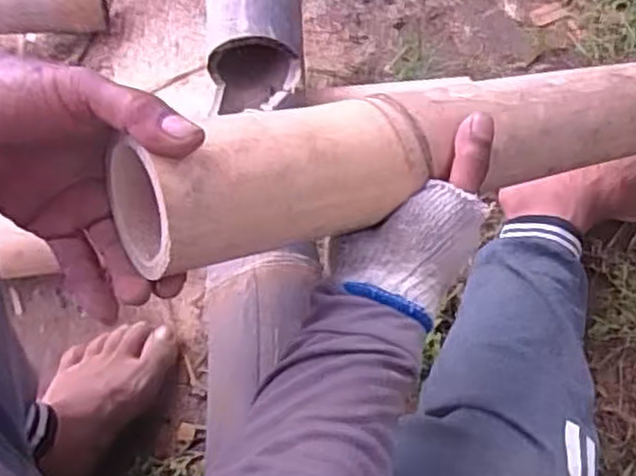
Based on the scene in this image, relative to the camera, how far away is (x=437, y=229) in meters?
0.414

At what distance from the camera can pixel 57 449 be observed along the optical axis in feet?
2.095

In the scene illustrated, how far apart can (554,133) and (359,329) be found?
211 millimetres

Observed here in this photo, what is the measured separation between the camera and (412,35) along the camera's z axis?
0.979 m

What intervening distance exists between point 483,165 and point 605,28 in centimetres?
64.1

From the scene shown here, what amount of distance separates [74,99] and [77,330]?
1.565 feet

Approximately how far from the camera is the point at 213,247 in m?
0.372

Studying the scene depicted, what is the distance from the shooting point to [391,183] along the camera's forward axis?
0.419m

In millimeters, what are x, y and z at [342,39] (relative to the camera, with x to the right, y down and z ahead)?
(36, -262, 983)

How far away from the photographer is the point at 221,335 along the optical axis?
0.634 meters

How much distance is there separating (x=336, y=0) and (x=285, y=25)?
28.6cm

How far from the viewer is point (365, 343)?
15.27 inches

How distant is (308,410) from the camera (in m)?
0.366

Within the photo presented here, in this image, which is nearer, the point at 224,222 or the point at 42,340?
the point at 224,222

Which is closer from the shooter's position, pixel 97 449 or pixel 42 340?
pixel 97 449

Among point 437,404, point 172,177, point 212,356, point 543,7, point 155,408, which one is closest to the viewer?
point 172,177

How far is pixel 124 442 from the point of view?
673 millimetres

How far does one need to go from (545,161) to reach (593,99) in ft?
0.224

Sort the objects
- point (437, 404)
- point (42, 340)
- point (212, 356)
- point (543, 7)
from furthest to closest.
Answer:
point (543, 7) → point (42, 340) → point (212, 356) → point (437, 404)

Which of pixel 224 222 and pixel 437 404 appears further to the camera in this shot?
pixel 437 404

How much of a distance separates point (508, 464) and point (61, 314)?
1.739 ft

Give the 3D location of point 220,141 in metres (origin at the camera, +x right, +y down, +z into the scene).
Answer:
(-0.045, -0.047, 0.372)

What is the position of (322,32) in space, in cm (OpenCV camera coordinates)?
(1.0, -27.1, 99.0)
